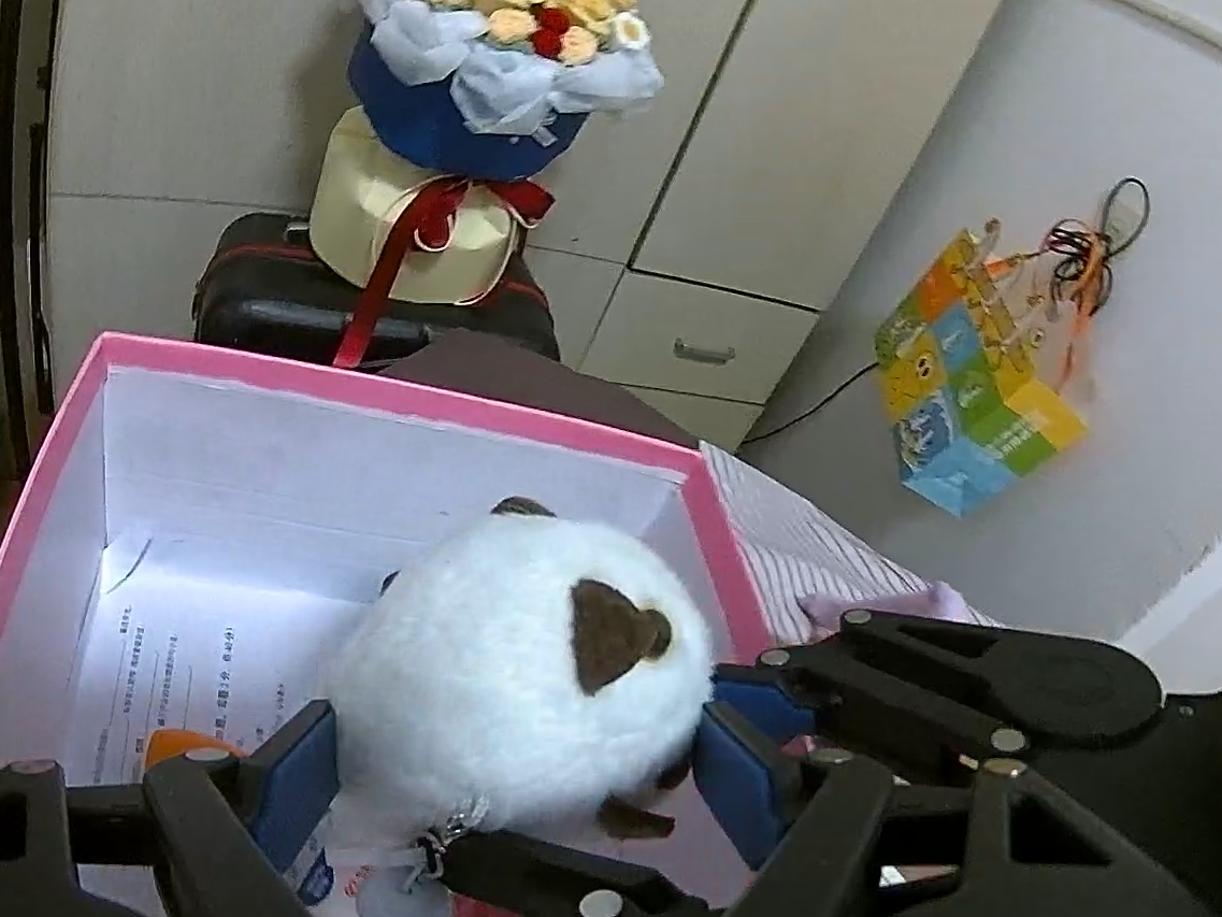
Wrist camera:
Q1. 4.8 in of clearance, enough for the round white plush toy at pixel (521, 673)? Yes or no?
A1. Yes

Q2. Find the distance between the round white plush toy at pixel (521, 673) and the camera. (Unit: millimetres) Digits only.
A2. 131

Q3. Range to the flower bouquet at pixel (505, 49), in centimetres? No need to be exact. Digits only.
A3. 48

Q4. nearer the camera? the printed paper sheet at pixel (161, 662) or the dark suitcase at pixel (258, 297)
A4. printed paper sheet

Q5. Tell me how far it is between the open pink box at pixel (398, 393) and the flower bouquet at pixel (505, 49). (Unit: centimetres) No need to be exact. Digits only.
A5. 38

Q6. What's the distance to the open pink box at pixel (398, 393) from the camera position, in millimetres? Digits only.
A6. 241

